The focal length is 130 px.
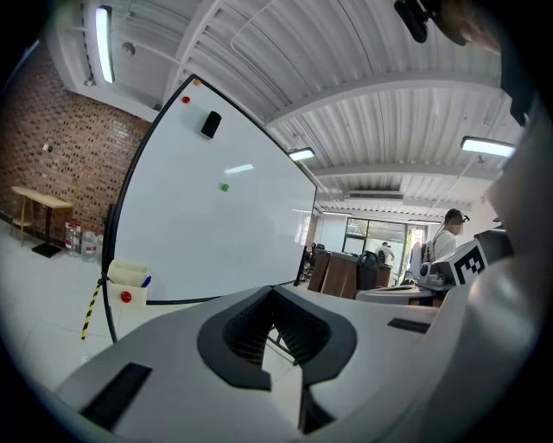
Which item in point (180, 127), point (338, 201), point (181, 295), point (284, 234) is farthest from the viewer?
point (338, 201)

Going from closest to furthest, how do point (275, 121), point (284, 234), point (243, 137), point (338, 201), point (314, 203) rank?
1. point (243, 137)
2. point (284, 234)
3. point (314, 203)
4. point (275, 121)
5. point (338, 201)

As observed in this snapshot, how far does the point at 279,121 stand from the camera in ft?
5.438

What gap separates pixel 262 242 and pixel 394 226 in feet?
18.284

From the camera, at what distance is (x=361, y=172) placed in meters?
2.393

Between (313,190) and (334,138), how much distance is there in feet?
5.106

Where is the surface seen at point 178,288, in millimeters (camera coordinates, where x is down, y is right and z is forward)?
(270, -380, 406)

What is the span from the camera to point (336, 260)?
220.4 centimetres

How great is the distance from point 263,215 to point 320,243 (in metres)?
4.740

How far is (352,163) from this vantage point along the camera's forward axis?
8.131 ft

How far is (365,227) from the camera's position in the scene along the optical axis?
14.515 feet

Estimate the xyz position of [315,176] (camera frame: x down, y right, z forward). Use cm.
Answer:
(-109.8, 101.1, 312.6)

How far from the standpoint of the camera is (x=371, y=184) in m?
3.004

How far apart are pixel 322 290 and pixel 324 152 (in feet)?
8.983

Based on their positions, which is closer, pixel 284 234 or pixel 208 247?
pixel 208 247

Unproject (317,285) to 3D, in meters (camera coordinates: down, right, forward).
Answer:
(1.306, 0.821, 2.338)

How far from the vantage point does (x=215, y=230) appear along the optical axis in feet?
1.701

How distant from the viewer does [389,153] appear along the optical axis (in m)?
1.809

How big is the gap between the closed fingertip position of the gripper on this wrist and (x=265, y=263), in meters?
0.706

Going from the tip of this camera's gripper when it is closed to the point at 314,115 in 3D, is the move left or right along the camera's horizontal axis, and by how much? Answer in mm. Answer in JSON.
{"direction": "right", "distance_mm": 568}

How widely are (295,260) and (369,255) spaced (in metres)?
0.875

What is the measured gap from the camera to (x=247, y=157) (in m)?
0.598

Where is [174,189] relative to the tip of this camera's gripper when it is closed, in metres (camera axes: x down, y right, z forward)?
(-0.159, -0.357, 0.271)

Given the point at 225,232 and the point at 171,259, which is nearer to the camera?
the point at 171,259

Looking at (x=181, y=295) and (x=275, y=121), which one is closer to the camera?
(x=181, y=295)

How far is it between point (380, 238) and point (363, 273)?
422.1 centimetres

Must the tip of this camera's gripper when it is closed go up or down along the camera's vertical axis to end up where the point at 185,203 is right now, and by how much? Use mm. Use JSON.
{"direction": "up", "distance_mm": 110}
